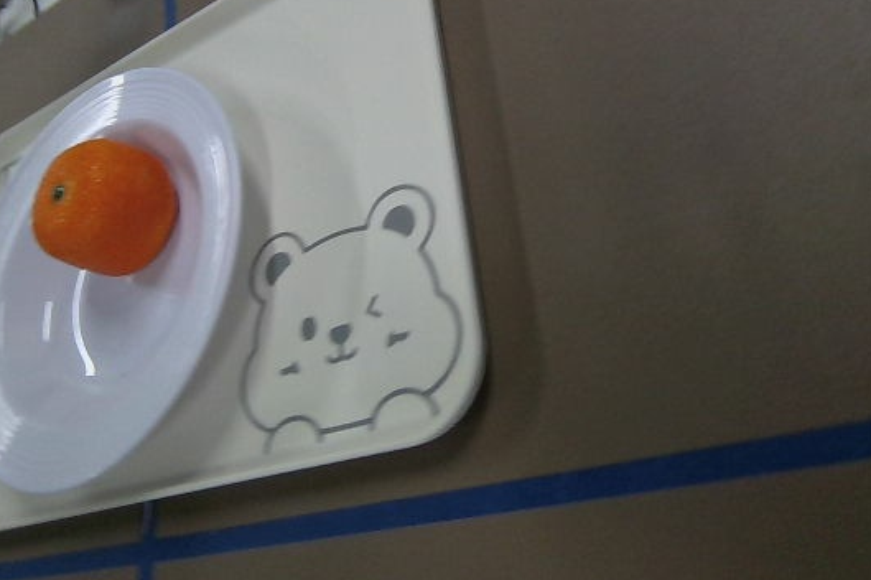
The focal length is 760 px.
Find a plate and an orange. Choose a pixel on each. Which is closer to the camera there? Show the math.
Plate: at (71, 360), depth ≈ 43.5 cm
Orange: at (104, 203), depth ≈ 38.0 cm
Depths: 38.0 < 43.5
Closer to the camera: orange
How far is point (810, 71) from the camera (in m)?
0.258
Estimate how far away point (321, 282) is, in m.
0.347
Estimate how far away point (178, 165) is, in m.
0.417
